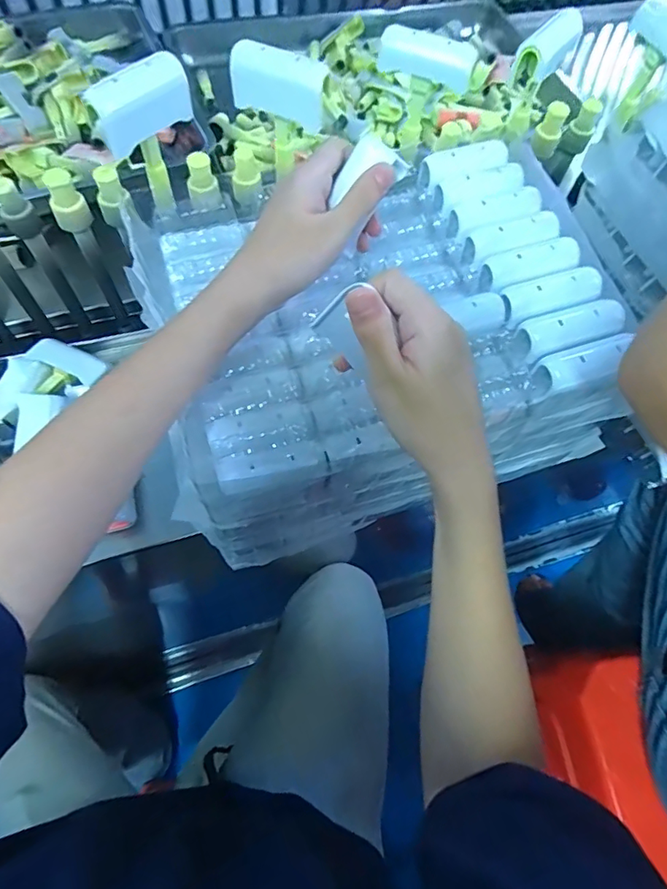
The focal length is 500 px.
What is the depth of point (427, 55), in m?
0.380
